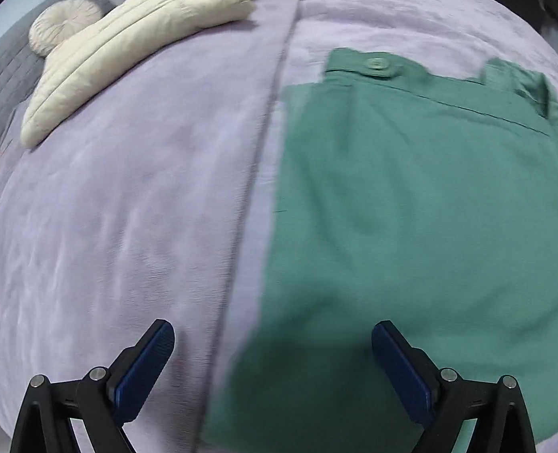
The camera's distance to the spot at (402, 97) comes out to 0.164m.
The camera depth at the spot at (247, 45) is 0.212m.
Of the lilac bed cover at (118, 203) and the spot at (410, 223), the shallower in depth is the spot at (410, 223).
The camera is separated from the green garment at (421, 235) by 0.128m.
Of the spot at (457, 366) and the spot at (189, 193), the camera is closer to the spot at (457, 366).
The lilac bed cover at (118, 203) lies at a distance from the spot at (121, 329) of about 0.097m.
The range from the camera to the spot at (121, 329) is 0.127m.
